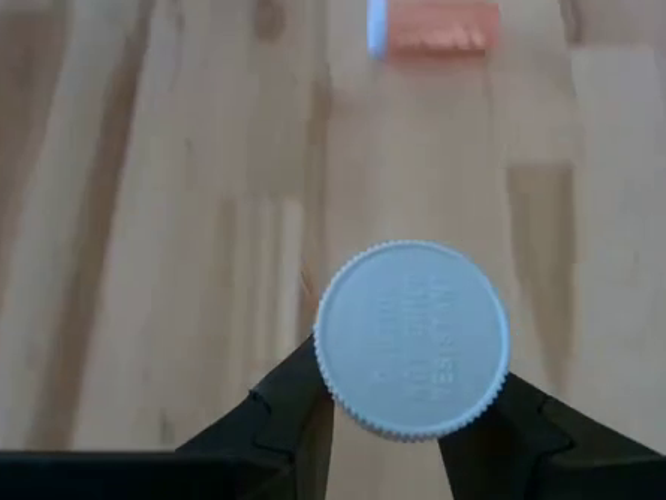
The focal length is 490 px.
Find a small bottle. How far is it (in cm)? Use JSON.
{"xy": [413, 29], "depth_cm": 24.0}
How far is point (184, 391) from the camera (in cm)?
20.0
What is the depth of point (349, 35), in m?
0.255
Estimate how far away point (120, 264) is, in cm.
21.8
